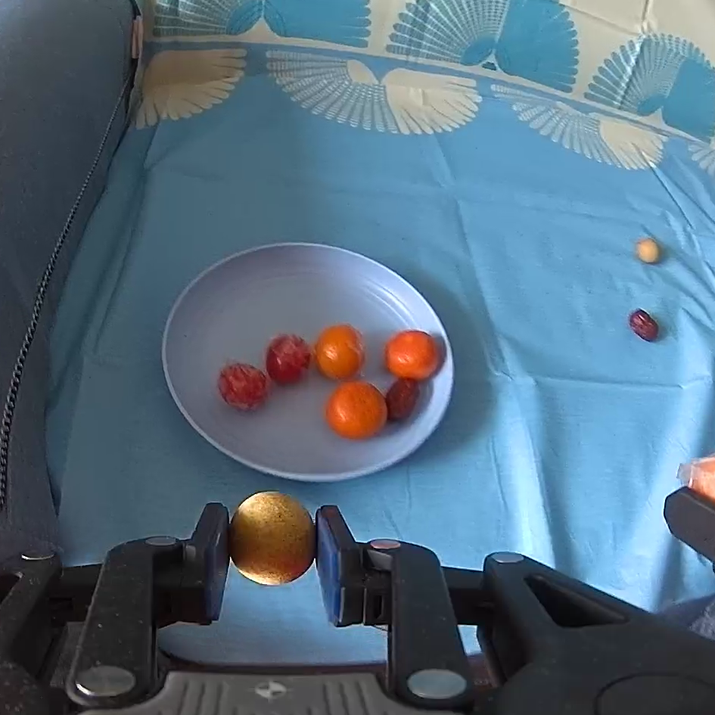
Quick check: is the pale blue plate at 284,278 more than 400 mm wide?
no
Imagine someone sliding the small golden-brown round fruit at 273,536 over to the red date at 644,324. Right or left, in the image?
right
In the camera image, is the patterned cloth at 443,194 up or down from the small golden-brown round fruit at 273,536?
up
